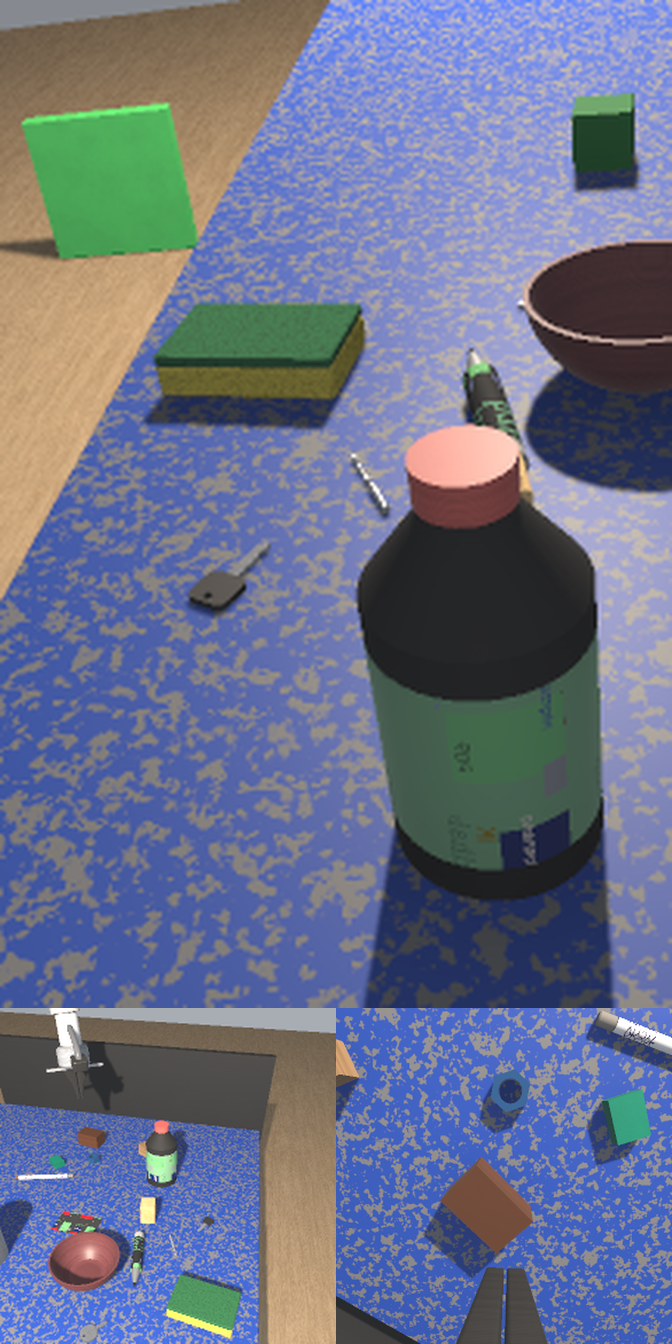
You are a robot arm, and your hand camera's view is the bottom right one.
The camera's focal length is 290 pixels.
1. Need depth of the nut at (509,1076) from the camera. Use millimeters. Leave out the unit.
205
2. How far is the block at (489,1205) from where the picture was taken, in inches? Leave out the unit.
8.1
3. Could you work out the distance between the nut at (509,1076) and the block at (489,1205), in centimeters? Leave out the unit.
9.2
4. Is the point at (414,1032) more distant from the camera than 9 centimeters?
yes
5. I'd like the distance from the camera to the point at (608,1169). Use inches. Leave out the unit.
9.1
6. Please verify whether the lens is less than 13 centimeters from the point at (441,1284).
no
